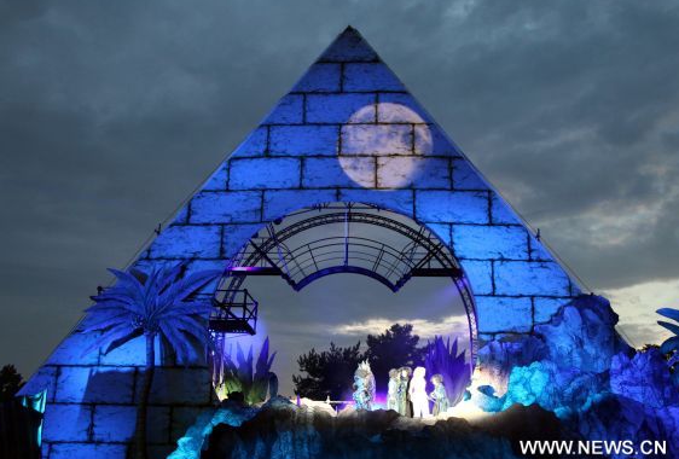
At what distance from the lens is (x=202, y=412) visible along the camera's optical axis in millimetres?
13604

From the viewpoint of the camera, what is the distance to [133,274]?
15.4 m

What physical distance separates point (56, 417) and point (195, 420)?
304 cm

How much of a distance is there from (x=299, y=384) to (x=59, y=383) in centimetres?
3393

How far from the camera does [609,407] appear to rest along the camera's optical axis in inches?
475

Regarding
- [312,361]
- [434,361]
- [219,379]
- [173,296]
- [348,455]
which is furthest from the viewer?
[312,361]

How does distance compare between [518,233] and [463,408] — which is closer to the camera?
[463,408]

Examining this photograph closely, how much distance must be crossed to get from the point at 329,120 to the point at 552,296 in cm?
671

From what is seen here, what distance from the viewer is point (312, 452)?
38.1 feet

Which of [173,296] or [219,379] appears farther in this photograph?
[219,379]

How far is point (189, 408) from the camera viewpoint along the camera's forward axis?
47.5 ft

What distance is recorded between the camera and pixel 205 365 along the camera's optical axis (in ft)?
48.6

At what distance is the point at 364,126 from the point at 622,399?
8.35 m

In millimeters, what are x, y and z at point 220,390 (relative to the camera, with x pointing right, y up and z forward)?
(-3117, -4223, 17581)

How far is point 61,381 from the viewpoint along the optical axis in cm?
1476

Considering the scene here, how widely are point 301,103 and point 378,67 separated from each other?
7.19 feet

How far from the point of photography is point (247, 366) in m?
22.3

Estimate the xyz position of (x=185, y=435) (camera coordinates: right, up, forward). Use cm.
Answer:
(-303, -405, 1321)

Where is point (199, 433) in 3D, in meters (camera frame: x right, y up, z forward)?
(-2.71, -3.95, 13.02)

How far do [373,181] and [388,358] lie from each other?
3453cm

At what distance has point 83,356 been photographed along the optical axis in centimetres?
1492

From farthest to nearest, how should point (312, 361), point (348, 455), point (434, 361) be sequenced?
1. point (312, 361)
2. point (434, 361)
3. point (348, 455)
